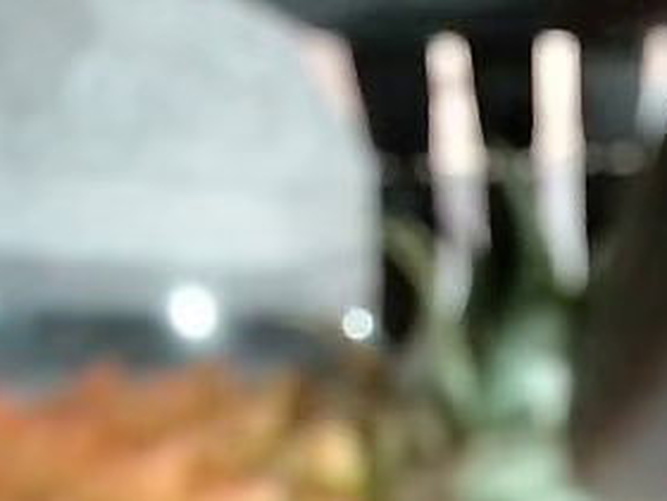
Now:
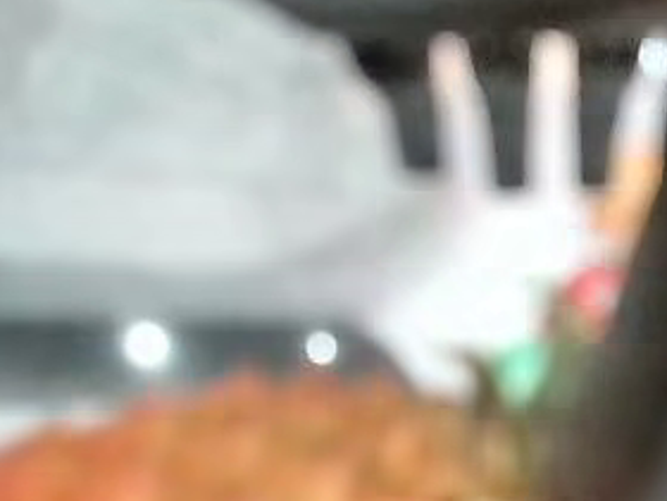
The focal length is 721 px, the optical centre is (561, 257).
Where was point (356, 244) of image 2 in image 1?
hidden
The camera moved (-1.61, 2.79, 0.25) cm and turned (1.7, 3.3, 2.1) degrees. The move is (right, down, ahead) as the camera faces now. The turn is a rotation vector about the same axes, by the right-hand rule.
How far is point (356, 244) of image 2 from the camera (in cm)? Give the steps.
Same point in image 1: hidden, so can't triangulate
Estimated depth ≈ 73.1 cm
